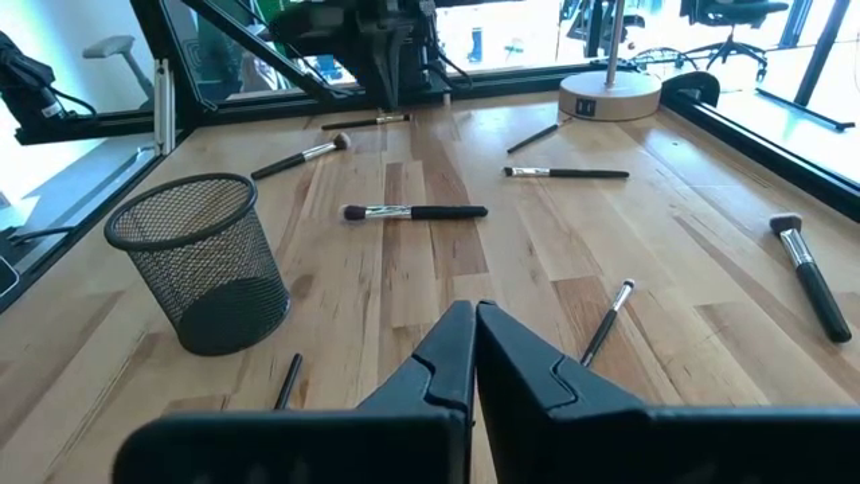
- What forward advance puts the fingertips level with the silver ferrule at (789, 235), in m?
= 0.231
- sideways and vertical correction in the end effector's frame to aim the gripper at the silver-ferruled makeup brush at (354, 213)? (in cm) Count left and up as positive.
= [+9.6, -6.9]
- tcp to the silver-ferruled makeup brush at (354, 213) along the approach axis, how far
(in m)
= 0.319
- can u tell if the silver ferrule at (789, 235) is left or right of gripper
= right
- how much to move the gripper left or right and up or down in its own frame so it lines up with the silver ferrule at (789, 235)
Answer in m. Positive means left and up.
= [-0.270, -0.061]
